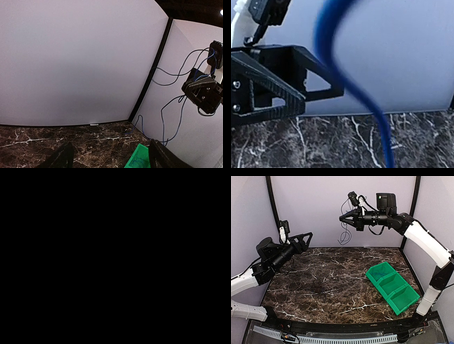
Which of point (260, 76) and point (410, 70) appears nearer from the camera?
point (260, 76)

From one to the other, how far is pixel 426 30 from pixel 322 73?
0.53 metres

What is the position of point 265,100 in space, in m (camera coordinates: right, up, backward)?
(-0.080, -0.018, -0.278)

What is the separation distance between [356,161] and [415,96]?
1.047 ft

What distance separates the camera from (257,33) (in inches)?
10.68

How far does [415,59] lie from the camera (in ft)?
2.58

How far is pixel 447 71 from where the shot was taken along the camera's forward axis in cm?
82.7

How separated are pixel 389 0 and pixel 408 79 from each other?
266 mm

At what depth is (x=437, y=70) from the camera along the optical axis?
2.690 ft

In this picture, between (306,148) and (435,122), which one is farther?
(435,122)

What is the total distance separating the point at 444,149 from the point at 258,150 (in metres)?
0.50

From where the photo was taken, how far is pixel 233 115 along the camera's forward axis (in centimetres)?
23.4

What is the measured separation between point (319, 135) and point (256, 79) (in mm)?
539

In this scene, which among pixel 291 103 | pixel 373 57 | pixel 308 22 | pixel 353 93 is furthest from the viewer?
pixel 353 93

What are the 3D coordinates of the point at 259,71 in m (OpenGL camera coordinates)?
(-0.069, 0.010, -0.223)

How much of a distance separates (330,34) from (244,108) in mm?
501

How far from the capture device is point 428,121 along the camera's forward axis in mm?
807

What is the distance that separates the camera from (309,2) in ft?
2.15

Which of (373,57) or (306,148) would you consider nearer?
(306,148)

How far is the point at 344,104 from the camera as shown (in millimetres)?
842

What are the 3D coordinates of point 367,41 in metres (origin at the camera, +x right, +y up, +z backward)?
(0.068, 0.115, -0.736)

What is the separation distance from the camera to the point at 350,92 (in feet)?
2.71

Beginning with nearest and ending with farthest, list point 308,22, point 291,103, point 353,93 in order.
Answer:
1. point 291,103
2. point 308,22
3. point 353,93
